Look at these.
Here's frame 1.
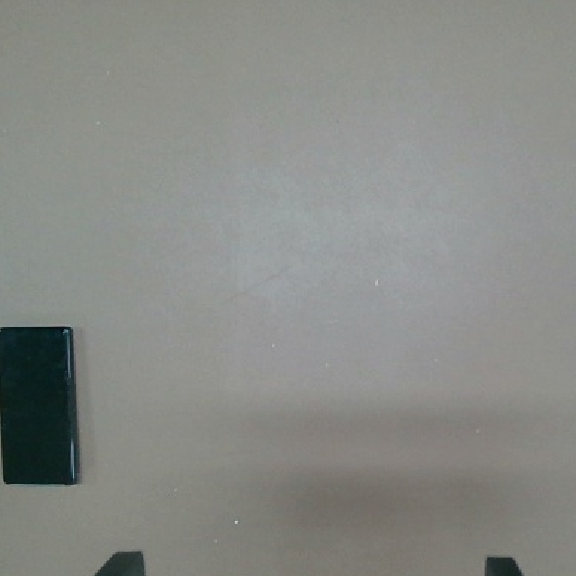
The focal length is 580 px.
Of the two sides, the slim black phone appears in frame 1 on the left.
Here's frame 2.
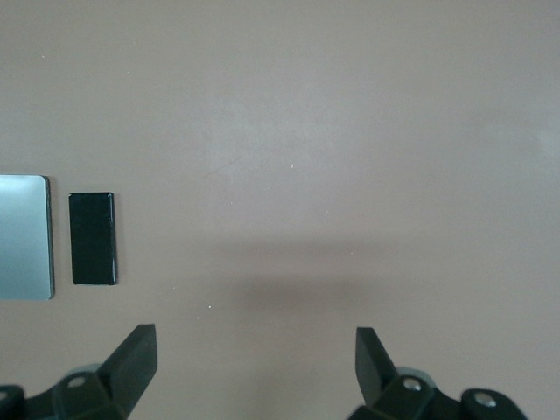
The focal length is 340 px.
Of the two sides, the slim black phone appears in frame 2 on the left.
